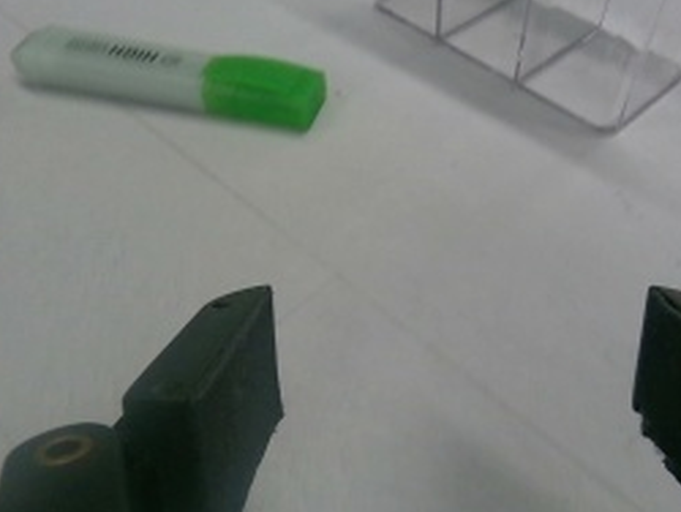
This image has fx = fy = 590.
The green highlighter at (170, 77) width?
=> I'd say 2.2cm.
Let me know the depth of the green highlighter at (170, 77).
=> It's roughly 21.3cm from the lens.
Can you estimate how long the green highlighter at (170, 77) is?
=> 11.9cm end to end.
